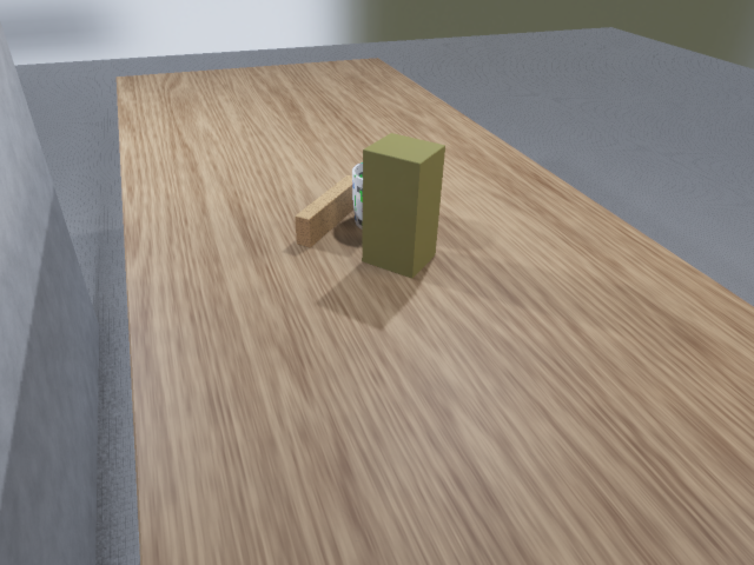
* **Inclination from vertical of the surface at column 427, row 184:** 0 degrees
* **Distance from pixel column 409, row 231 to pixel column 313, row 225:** 6.0 inches
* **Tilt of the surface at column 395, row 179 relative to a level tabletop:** 90 degrees
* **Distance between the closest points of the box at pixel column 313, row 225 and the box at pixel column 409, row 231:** 3.1 inches
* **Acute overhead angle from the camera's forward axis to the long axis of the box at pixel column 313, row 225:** 25 degrees
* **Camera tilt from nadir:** 55 degrees
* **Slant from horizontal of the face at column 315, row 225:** 90 degrees
